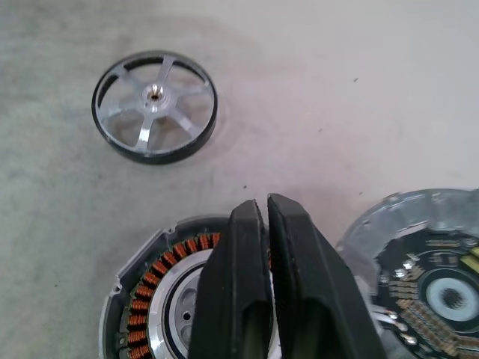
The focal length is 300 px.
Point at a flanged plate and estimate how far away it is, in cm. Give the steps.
Position in the image: (155, 99)
Endpoints: (96, 124), (215, 90)
Apparent size = sqrt((215 - 96)^2 + (124 - 90)^2) = 124 px
Physical size: about 8.4 cm
Depth = focal length * physical size / apparent size = 300 * 8.4 / 124 = 20.3 cm
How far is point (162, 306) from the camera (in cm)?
12.2
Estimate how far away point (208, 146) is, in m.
0.207
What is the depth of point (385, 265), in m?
0.124
